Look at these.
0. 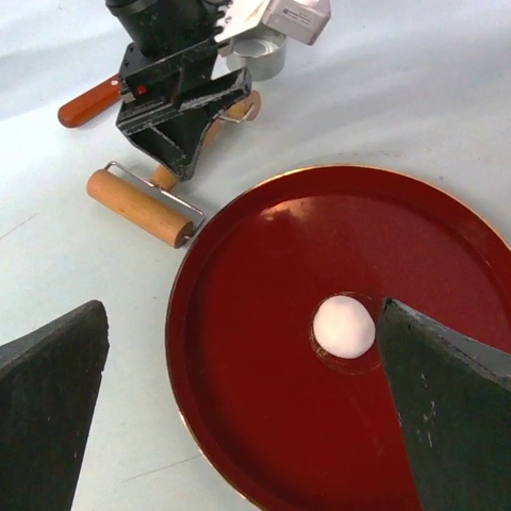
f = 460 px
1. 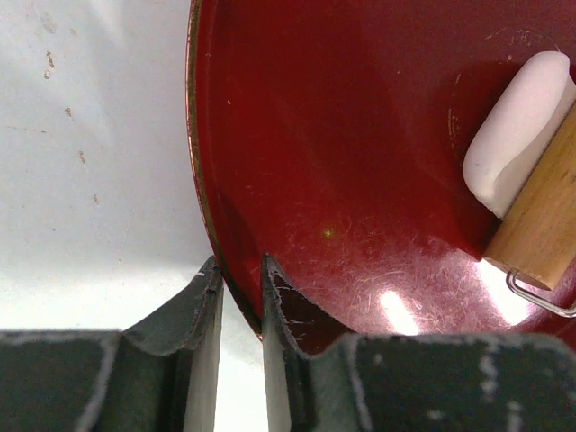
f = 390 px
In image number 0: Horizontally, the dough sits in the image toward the right.
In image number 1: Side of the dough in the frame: right.
